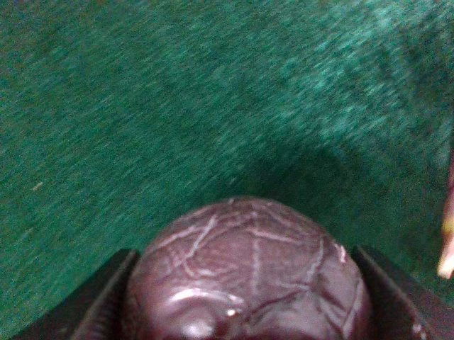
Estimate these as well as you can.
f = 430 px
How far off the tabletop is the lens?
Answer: about 20.3cm
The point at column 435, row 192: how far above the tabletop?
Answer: about 0.0cm
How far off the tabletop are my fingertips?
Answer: about 8.0cm
